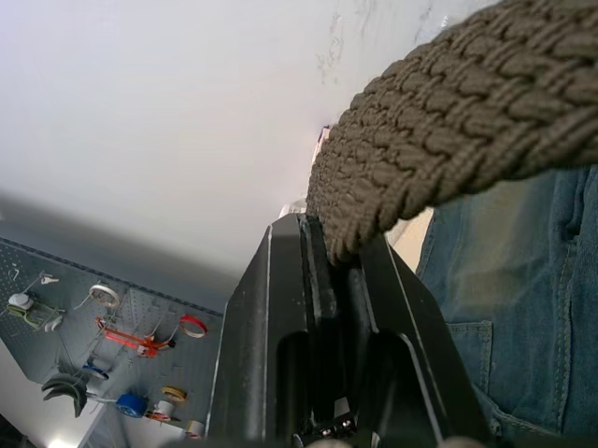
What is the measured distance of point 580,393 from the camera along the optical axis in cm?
22.2

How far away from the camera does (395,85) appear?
7.1cm

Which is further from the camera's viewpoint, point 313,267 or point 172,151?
point 172,151

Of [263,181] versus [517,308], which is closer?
[517,308]

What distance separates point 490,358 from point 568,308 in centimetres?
9.3

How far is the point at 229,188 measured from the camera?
90.3 centimetres

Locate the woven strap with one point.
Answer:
[466, 120]

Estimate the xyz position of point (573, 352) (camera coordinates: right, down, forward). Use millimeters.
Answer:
(181, 87, 235)

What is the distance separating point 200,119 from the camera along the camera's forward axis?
813mm

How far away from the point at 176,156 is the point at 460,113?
0.894 meters

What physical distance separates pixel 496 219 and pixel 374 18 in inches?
16.28

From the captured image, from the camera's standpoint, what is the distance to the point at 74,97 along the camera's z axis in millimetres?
850

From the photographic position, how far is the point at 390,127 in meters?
0.068

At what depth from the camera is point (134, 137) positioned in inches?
34.68

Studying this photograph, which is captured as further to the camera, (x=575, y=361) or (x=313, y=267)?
(x=575, y=361)

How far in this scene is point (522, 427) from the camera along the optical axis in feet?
0.832

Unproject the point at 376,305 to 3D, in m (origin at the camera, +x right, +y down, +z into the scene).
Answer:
(0.013, 0.014, 0.060)
